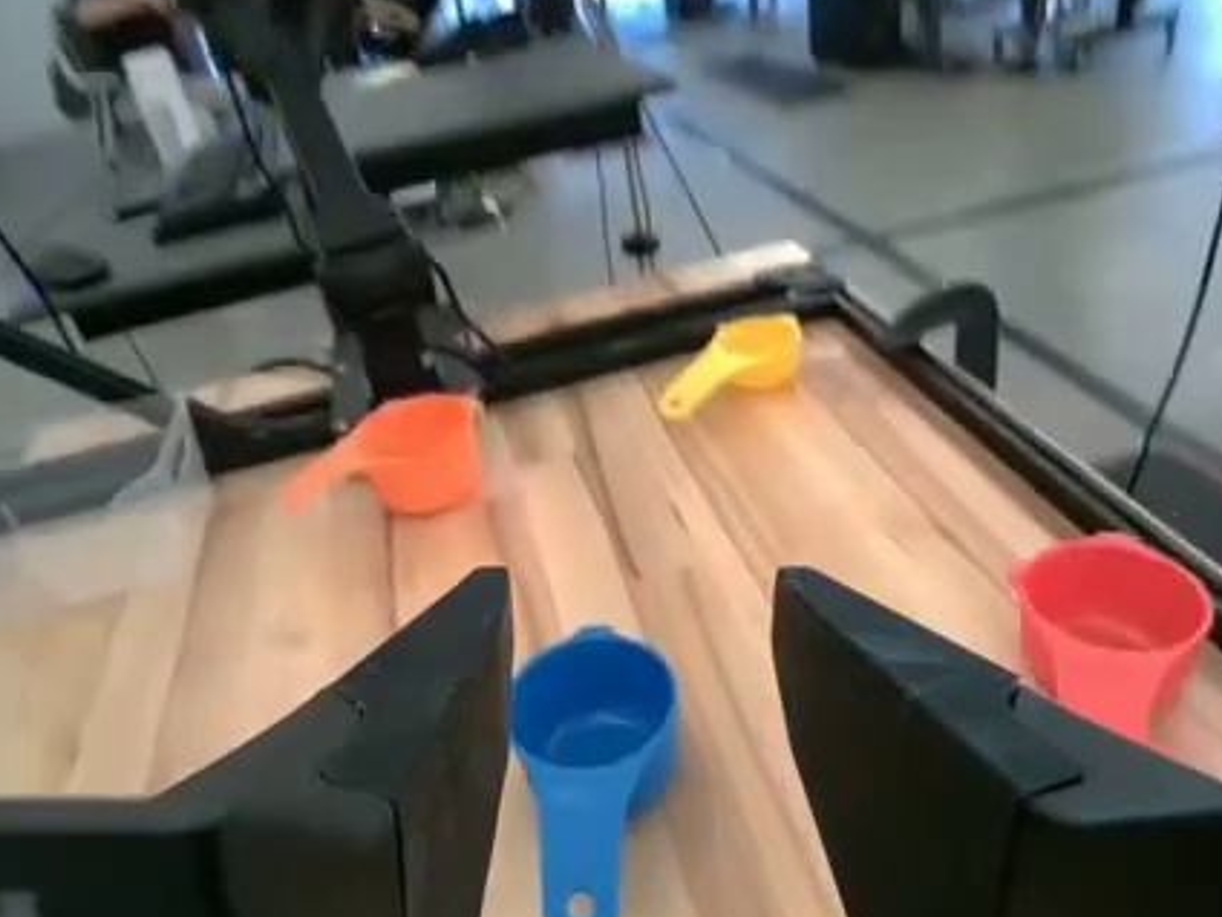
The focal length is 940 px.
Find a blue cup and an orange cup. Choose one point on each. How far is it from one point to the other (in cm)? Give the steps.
Blue cup: pixel (595, 690), depth ≈ 45.4 cm
Orange cup: pixel (410, 448), depth ≈ 68.0 cm
Difference in the image plane ≈ 17.2 cm
Depth difference = 68.0 − 45.4 = 22.6 cm
Distance = √(difference in the image plane² + depth difference²) = √(17.2² + 22.6²) = 28.4 cm
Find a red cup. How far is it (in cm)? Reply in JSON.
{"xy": [1113, 604], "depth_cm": 44.5}
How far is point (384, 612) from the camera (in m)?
0.570
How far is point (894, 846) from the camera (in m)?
0.076
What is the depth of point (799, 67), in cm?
554.2
